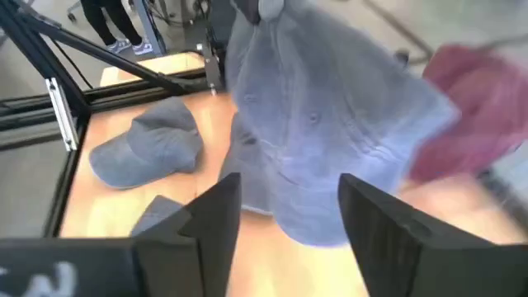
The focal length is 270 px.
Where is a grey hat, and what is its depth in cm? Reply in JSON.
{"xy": [153, 152], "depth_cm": 48.3}
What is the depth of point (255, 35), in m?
0.16
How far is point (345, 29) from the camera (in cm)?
13.7
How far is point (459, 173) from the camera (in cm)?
42.9
